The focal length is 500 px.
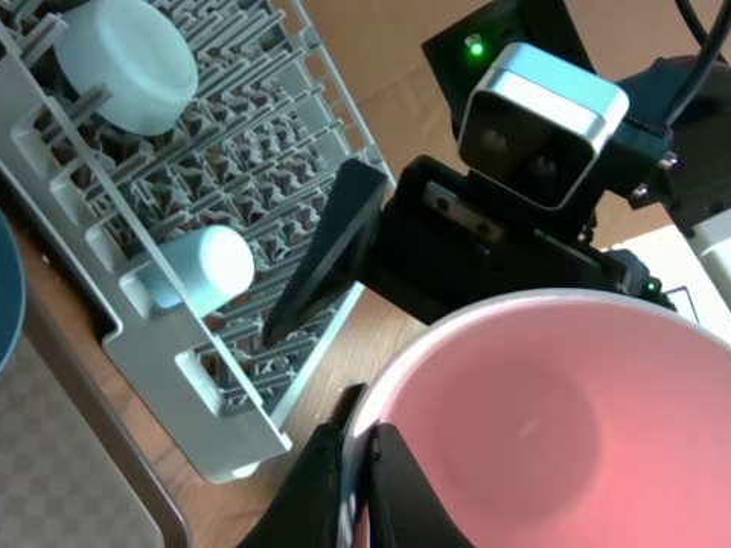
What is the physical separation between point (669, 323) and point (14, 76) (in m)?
0.366

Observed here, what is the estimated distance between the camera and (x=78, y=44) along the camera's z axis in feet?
1.212

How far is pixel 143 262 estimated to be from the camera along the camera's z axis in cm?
34.2

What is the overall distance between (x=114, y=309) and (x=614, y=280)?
0.330m

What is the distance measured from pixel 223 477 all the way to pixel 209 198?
0.800 ft

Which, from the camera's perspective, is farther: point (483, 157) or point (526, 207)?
point (526, 207)

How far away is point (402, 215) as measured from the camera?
0.753ft

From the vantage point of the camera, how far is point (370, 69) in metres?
0.833

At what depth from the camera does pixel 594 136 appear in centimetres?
14.3

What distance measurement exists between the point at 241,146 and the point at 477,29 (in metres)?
0.422

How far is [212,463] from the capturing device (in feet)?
1.348

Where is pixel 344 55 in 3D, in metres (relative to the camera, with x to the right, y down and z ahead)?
(-0.035, -0.368, 0.832)

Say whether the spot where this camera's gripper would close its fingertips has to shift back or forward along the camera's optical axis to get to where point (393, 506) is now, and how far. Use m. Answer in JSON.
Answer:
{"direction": "back", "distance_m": 0.033}

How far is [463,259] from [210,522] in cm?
34.0

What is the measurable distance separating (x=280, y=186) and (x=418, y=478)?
613 mm

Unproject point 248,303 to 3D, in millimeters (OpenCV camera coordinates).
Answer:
(-114, 29, 479)

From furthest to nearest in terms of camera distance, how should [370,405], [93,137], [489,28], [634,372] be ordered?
[93,137]
[489,28]
[634,372]
[370,405]

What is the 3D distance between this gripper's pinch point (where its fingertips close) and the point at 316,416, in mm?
507

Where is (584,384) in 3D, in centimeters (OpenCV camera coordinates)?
(5.4, 2.7, 12.4)

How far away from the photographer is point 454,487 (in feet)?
0.441

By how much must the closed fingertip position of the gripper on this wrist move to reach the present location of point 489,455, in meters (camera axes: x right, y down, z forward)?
(0.038, 0.016, 0.040)

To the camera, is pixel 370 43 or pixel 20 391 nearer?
pixel 20 391

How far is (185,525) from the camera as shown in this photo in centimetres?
37.7

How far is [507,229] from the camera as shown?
0.205 m

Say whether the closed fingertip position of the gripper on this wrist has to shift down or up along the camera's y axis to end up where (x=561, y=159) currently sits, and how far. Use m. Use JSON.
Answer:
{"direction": "up", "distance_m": 0.070}

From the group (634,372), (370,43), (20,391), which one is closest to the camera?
(634,372)
